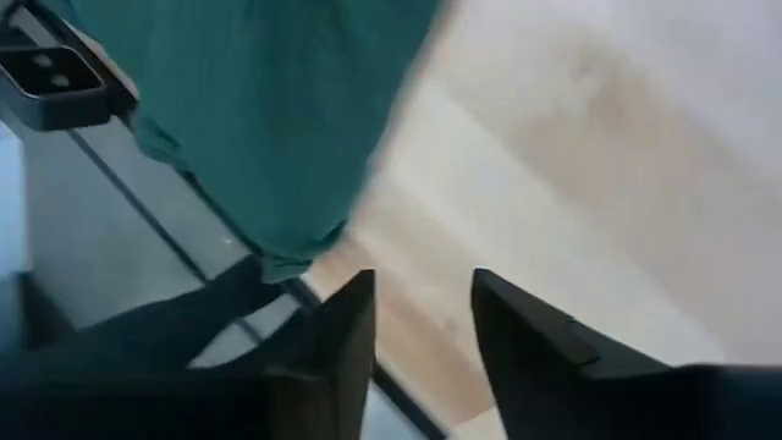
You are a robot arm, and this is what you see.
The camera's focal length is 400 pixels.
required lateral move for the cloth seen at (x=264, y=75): Left.
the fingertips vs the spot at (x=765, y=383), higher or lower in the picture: Higher.
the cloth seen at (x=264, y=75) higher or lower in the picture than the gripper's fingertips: Higher.
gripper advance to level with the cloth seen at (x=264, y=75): 3 in.
